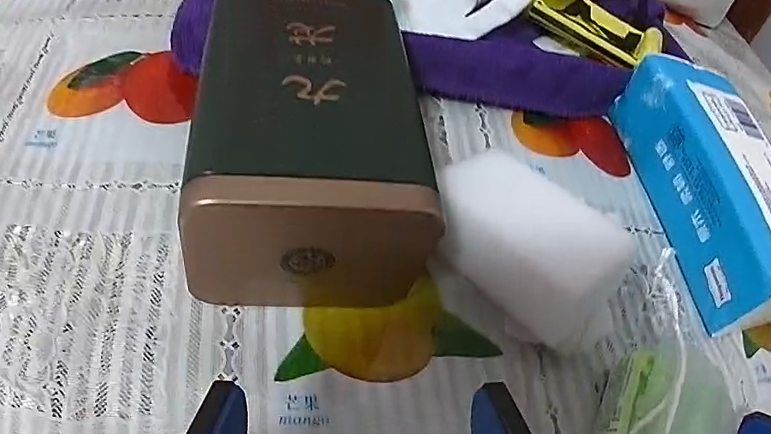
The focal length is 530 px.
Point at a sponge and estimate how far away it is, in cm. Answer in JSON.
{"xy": [531, 248], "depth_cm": 18.4}
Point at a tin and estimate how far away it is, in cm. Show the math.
Position in the image: (304, 145)
Edges: (187, 144), (428, 144)
Size in the image = 428 − 187 = 241 px
True size ≈ 7.5 cm
Depth = focal length × true size ÷ size in the image = 530 × 7.5 ÷ 241 = 16.5 cm
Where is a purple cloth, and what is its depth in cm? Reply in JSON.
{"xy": [539, 68], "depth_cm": 25.8}
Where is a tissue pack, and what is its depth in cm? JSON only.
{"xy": [719, 188], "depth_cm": 21.7}
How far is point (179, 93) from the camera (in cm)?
23.7
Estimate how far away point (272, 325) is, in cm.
18.8
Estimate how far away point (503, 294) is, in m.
0.194
